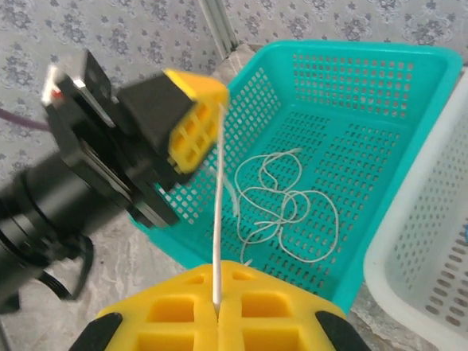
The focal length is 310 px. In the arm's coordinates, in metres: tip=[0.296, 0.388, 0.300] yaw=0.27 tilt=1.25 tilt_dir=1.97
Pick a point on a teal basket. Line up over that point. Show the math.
Teal basket: at (359, 104)
Where the gripper would land: below the picture
Gap right in the picture ≈ 0.131 m
Gap up in the picture ≈ 0.331 m
Picture right, in the arm's axes = (cos(yaw), sin(yaw)) = (cos(0.27), sin(0.27)) = (0.964, 0.267)
Picture up, in the arm's axes = (-sin(yaw), cos(yaw)) = (-0.267, 0.964)
Move = gap right × picture right + gap up × picture up = 0.131 × (0.964, 0.267) + 0.331 × (-0.267, 0.964) = (0.038, 0.354) m
Target = tip + move = (0.296, 0.388) + (0.038, 0.354) = (0.334, 0.742) m
Distance to move = √(0.038² + 0.354²) = 0.356 m
Already lined up (within 0.02 m)? 0.356 ≥ 0.02, so no
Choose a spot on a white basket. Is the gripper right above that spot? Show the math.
White basket: at (415, 267)
Where the gripper would land: below the picture
Gap right in the picture ≈ 0.104 m
Gap up in the picture ≈ 0.090 m
Picture right, in the arm's axes = (cos(yaw), sin(yaw)) = (cos(0.27), sin(0.27)) = (0.964, 0.267)
Picture up, in the arm's axes = (-sin(yaw), cos(yaw)) = (-0.267, 0.964)
Move = gap right × picture right + gap up × picture up = 0.104 × (0.964, 0.267) + 0.090 × (-0.267, 0.964) = (0.076, 0.115) m
Target = tip + move = (0.296, 0.388) + (0.076, 0.115) = (0.372, 0.503) m
Distance to move = √(0.076² + 0.115²) = 0.138 m
Lined up (within 0.02 m)? 0.138 ≥ 0.02, so no
